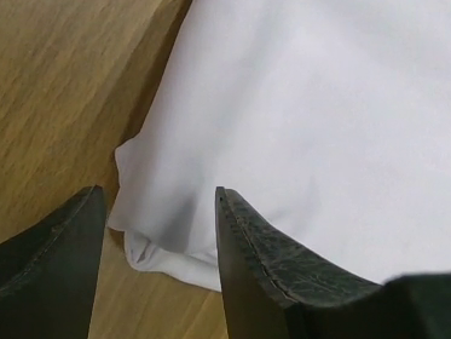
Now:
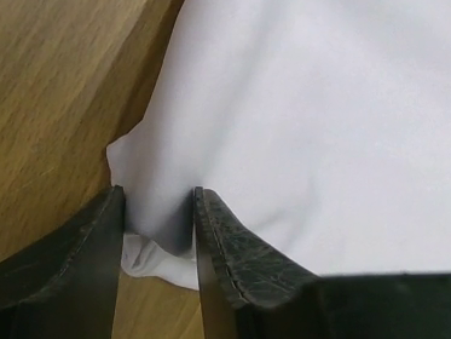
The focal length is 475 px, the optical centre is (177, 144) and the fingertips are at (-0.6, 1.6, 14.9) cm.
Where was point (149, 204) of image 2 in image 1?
[150, 204]
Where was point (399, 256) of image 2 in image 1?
[402, 258]
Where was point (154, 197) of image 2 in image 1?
[155, 198]
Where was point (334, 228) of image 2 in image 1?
[335, 229]
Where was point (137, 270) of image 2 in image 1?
[142, 265]
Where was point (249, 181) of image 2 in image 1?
[249, 182]
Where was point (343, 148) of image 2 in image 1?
[344, 152]
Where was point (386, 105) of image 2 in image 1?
[386, 111]
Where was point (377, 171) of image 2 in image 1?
[378, 174]
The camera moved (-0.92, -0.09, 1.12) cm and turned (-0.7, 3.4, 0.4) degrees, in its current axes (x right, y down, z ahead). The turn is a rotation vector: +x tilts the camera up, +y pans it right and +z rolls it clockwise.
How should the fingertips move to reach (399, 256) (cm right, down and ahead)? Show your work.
Same point in image 1: (402, 258)
Lens distortion: small
With the camera's turn undone = (402, 258) rotated by (0.7, -3.4, -0.4) degrees = (369, 248)
Parallax in x = 369 - 399 = -30 px
Pixels from centre = 369 - 177 = 192 px
Depth = (focal length * move right - pixels from centre * move ahead) / parallax = (475 * (-0.92) - 192 * 1.12) / (-30) = (-437 - 215.04) / (-30) = -652.04 / (-30) = 21.7 cm
Right of the camera = (x - centre x) * depth / focal length = (399 - 177) * 21.7 / 475 = 10.1 cm
Down from the camera = (y - centre y) * depth / focal length = (256 - 144) * 21.7 / 475 = 5.1 cm
From the fingertips = (right, down, depth) - fingertips = (10.1, 5.1, 21.7) - (-0.6, 1.6, 14.9) = (10.7, 3.5, 6.8) cm
Would closing now pinch that exact spot? no
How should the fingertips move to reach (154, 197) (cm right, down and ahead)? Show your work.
Same point in image 1: (155, 198)
Lens distortion: small
With the camera's turn undone = (155, 198) rotated by (0.7, -3.4, -0.4) degrees = (127, 193)
Parallax in x = 127 - 154 = -27 px
Pixels from centre = 127 - 177 = -50 px
Depth = (focal length * move right - pixels from centre * move ahead) / parallax = (475 * (-0.92) - (-50) * 1.12) / (-27) = (-437 - (-56)) / (-27) = -381 / (-27) = 14.1 cm
Right of the camera = (x - centre x) * depth / focal length = (154 - 177) * 14.1 / 475 = -0.7 cm
Down from the camera = (y - centre y) * depth / focal length = (197 - 144) * 14.1 / 475 = 1.6 cm
From the fingertips = (right, down, depth) - fingertips = (-0.7, 1.6, 14.1) - (-0.6, 1.6, 14.9) = (-0.1, 0.0, -0.8) cm
Would closing now pinch that exact spot? yes
